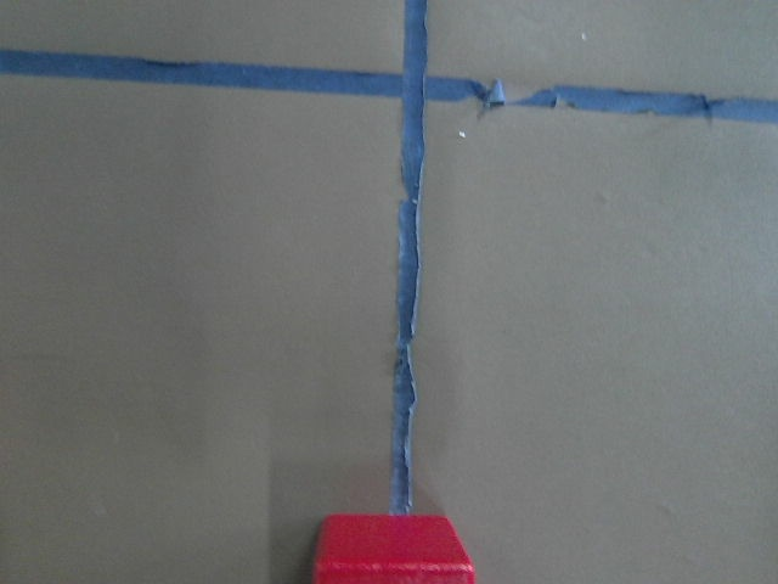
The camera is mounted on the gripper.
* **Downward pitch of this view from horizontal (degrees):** 84
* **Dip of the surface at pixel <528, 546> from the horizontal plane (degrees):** 0
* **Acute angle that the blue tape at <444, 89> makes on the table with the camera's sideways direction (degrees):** 2
